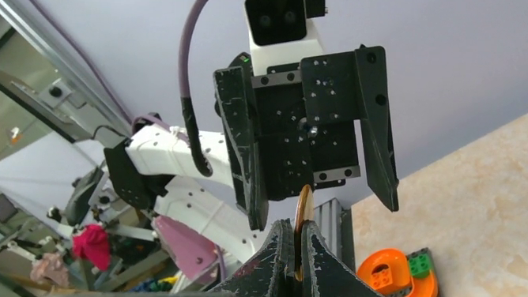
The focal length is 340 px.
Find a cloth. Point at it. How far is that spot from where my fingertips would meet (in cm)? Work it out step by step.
Where the fingertips would meet: at (298, 228), depth ≈ 14.9 cm
Cloth: at (89, 241), depth ≈ 251.4 cm
Forward = object depth - fingertip depth = 251.4 - 14.9 = 236.5 cm
Right of the fingertips ≈ -161.5 cm
Down from the fingertips ≈ 42.9 cm
Distance = sqrt(forward^2 + right^2 + down^2) = sqrt(236.5^2 + (-161.5)^2 + 42.9^2) = 289.6 cm
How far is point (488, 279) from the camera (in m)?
0.46
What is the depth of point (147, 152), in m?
0.45
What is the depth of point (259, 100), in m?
0.27
